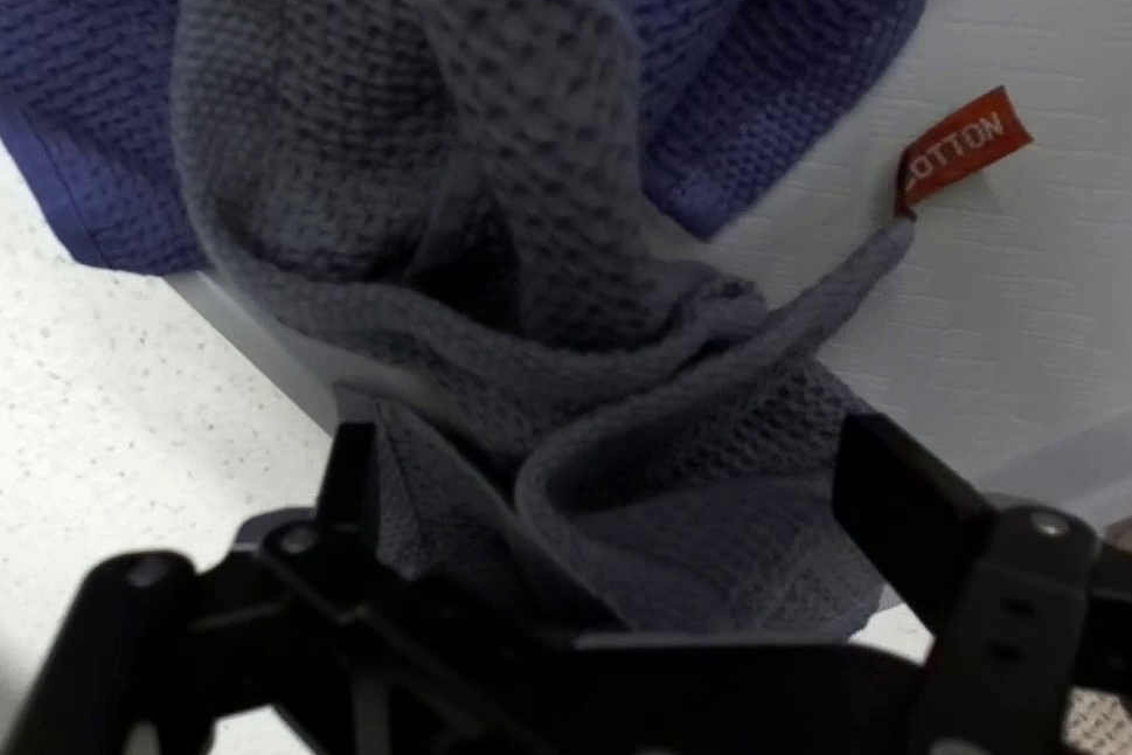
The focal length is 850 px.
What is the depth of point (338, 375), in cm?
24.4
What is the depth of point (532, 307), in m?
0.15
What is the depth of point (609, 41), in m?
0.12
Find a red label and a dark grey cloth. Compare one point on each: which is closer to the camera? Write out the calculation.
Red label: at (965, 146), depth ≈ 18.3 cm
Dark grey cloth: at (556, 202), depth ≈ 13.2 cm
Comparison: 13.2 < 18.3
Answer: dark grey cloth
